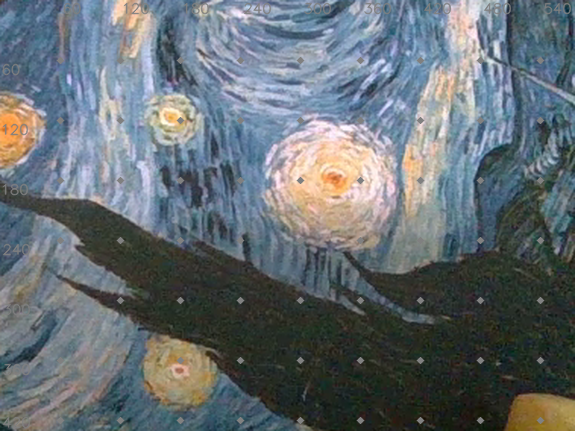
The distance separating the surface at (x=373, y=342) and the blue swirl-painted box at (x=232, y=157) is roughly 4 centimetres.
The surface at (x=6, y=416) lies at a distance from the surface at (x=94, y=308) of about 2 centimetres.
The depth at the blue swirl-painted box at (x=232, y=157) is 11 centimetres.
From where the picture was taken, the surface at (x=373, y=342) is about 10 centimetres away.
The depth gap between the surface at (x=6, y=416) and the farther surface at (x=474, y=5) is 4 centimetres.
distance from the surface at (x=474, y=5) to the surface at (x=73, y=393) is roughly 11 centimetres
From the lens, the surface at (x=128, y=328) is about 10 centimetres away.
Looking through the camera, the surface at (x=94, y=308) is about 10 centimetres away.
